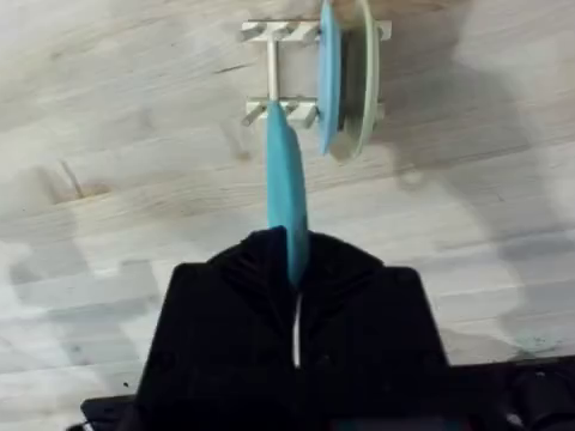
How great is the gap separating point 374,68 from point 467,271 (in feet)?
0.871

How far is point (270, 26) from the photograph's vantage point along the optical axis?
373 mm

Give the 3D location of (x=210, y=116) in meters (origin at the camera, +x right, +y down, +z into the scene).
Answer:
(-0.076, -0.097, 0.430)

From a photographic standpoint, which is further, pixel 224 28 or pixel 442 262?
pixel 442 262

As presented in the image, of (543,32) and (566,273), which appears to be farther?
(566,273)

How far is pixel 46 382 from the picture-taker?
0.635 meters

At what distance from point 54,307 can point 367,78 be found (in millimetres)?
501

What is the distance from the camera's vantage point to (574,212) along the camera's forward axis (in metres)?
0.410

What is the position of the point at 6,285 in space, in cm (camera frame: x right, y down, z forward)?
(-36.2, 9.0, 56.8)

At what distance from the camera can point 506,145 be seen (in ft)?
1.296

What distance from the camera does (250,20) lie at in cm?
38.0

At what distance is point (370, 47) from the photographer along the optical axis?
27.5 cm

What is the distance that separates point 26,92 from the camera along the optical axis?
45.0 centimetres

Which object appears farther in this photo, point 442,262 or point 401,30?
point 442,262

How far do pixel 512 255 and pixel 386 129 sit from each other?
18.3 centimetres

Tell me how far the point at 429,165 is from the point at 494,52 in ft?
0.362

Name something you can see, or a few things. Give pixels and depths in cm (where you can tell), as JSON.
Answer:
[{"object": "turquoise plate", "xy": [285, 180]}, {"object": "cream plate", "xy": [364, 72], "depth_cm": 28.4}, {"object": "pale blue plate", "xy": [330, 72], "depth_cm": 28.8}]

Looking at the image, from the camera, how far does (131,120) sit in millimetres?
444
